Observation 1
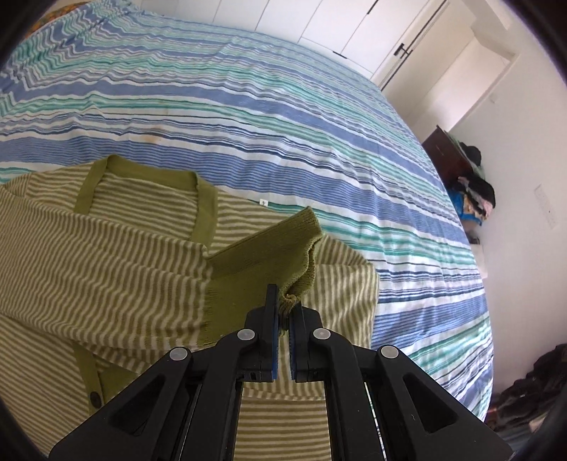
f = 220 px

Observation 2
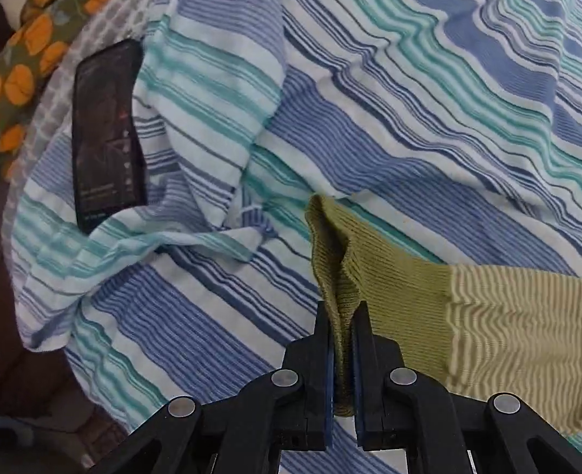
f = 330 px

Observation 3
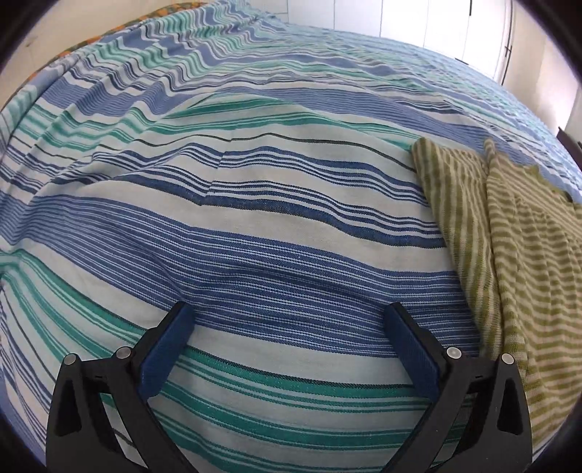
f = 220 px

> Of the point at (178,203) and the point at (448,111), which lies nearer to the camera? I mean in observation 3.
The point at (178,203).
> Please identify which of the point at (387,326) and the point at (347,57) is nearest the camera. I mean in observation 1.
The point at (387,326).
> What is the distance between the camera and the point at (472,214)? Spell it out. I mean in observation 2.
Two hundred twenty-two millimetres.
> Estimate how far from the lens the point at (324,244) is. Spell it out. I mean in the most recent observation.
One hundred millimetres.
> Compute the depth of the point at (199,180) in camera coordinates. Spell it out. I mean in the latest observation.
One hundred twenty-one millimetres.
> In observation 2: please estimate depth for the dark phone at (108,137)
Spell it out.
Two hundred thirty-five millimetres.
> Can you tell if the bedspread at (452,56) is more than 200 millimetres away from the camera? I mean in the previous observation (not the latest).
Yes.
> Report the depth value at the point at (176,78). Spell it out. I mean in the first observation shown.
Three hundred forty-one millimetres.
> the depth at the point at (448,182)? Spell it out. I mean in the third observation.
One hundred eleven millimetres.
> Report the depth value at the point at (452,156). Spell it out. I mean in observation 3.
One hundred thirty-four millimetres.
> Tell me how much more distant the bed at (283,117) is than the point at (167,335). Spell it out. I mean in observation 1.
Two hundred twenty-one millimetres.
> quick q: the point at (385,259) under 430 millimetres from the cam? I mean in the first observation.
Yes.
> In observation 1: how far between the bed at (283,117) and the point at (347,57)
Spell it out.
One thousand eight hundred forty millimetres.
